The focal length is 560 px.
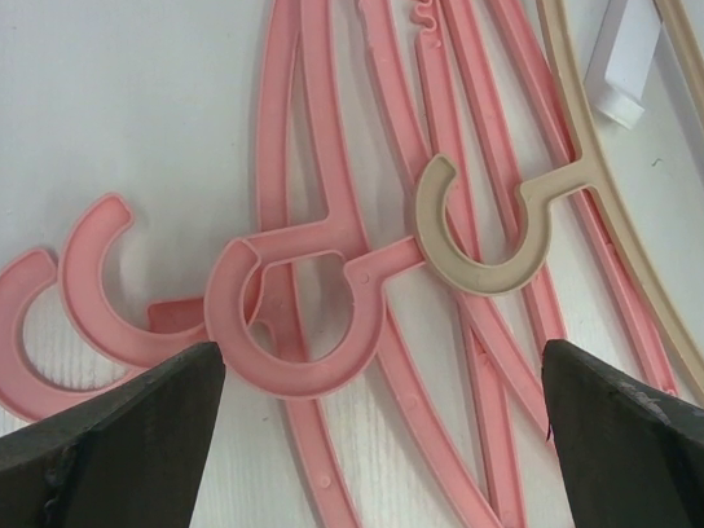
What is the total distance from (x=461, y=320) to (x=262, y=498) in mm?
129

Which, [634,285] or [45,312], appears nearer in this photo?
[45,312]

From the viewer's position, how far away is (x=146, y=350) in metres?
0.228

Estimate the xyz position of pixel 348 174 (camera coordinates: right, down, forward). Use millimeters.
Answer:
(-1, -44, 276)

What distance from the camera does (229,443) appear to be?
0.248m

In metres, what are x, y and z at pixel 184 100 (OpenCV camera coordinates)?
(-0.077, -0.076, 0.268)

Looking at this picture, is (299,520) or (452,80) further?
(452,80)

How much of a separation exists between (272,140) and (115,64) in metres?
0.076

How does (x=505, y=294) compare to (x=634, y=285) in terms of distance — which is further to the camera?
(x=634, y=285)

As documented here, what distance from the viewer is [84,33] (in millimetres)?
260

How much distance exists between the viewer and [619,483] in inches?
3.80

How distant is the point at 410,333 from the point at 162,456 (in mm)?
183

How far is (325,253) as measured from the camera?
0.859ft

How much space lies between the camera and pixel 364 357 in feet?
0.806

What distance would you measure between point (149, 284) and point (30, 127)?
8.2 cm

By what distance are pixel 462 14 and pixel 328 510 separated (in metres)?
0.271

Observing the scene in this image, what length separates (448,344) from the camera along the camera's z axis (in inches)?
11.22

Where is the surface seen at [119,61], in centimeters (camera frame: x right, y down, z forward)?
(-10.5, -9.2, 26.2)

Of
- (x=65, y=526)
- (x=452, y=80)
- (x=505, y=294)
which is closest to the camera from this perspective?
(x=65, y=526)

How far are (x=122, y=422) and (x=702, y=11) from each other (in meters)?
0.450

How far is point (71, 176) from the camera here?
249 mm

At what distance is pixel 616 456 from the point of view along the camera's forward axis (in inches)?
3.83

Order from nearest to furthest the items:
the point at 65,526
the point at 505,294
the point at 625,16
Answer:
the point at 65,526, the point at 505,294, the point at 625,16
